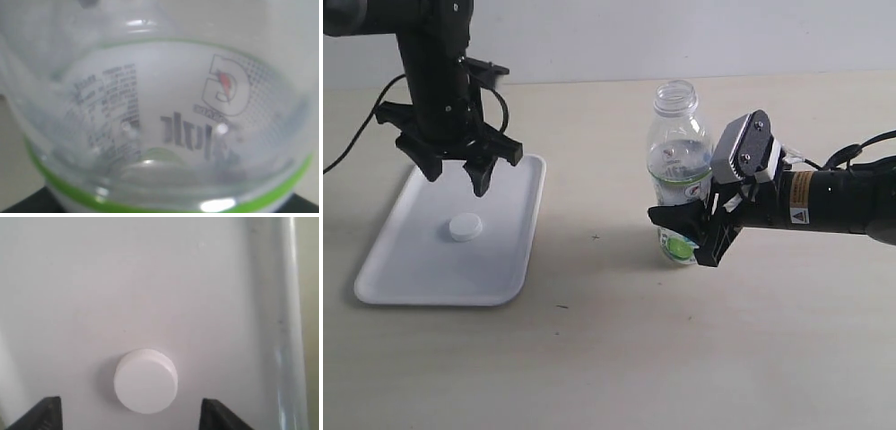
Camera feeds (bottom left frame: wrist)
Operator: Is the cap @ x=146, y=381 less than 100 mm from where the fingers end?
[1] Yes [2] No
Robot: 1
